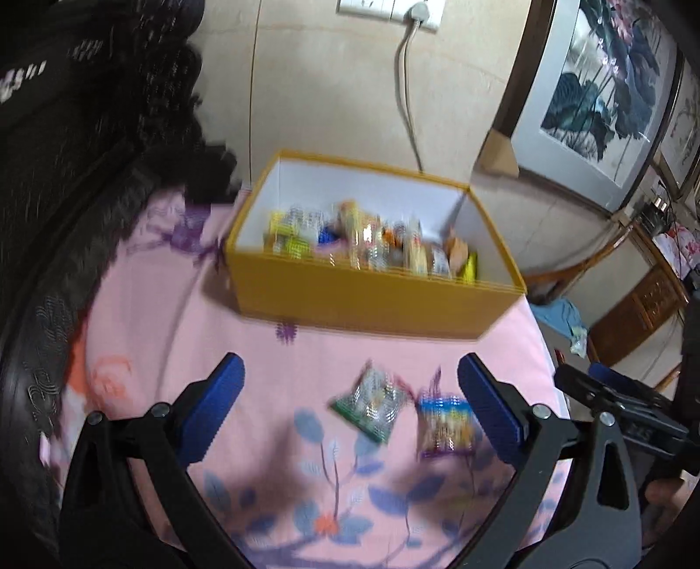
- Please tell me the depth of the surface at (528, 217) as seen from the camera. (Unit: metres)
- 0.636 m.
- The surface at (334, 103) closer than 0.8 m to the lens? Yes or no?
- Yes.
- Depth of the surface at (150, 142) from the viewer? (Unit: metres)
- About 0.328 m.
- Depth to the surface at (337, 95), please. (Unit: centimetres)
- That's 39.7 cm.
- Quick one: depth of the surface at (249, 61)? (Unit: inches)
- It's about 12.7 in away.
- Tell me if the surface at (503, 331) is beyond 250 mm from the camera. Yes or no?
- Yes.
